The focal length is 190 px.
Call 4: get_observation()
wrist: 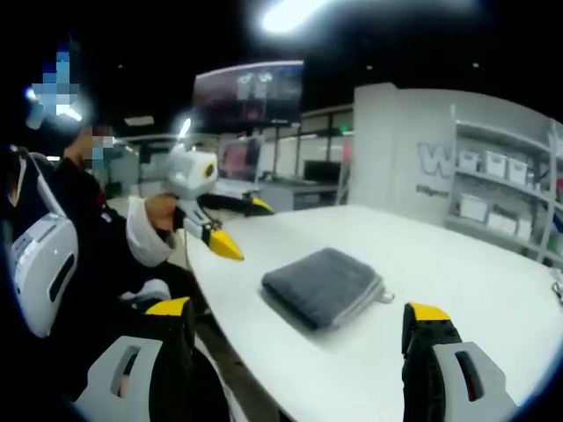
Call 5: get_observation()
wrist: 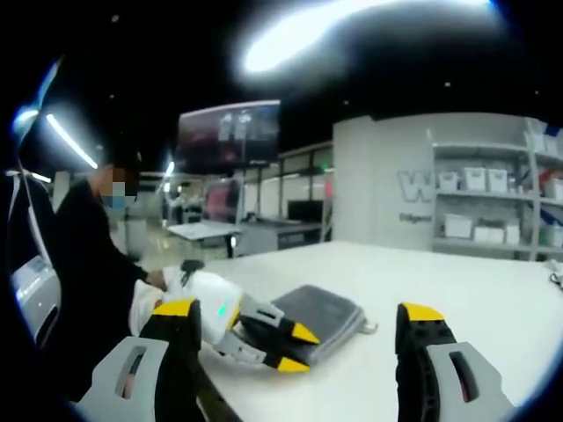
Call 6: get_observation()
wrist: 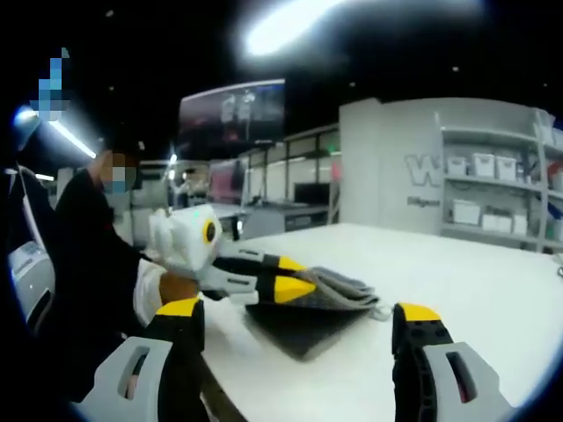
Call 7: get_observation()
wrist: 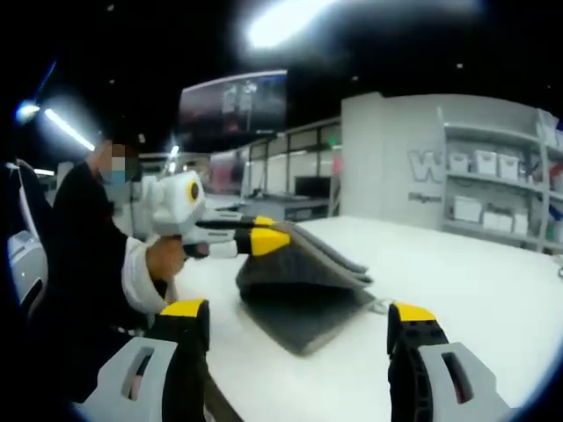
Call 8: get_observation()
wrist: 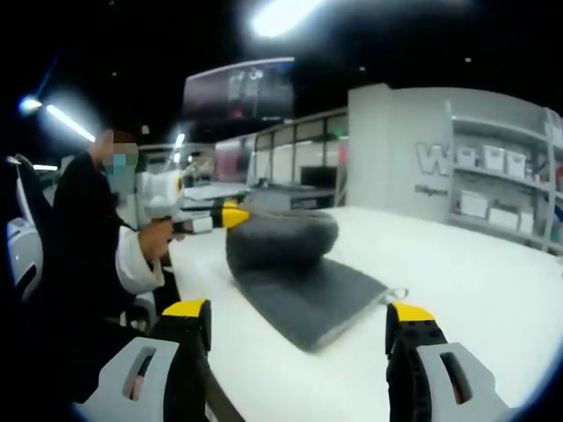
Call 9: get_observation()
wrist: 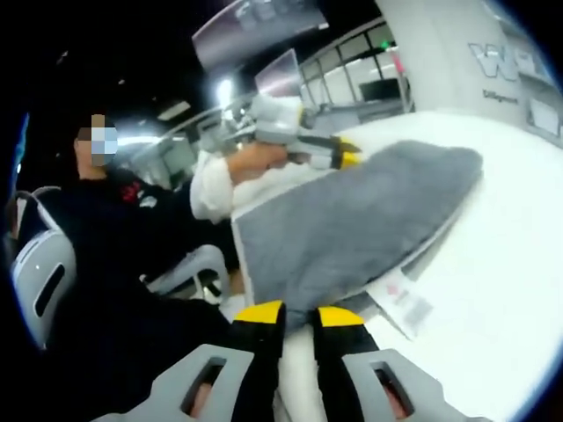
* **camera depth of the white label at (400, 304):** 10 centimeters
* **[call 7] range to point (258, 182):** 554 centimeters
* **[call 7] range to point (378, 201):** 257 centimeters
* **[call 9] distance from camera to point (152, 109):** 297 centimeters
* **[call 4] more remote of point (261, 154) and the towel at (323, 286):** point (261, 154)
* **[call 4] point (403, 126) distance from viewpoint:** 225 centimeters
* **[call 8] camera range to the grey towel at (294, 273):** 32 centimeters
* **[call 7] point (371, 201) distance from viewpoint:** 264 centimeters
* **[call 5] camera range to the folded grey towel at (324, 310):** 32 centimeters
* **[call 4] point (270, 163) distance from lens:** 538 centimeters
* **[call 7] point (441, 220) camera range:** 162 centimeters
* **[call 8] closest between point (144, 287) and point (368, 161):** point (144, 287)
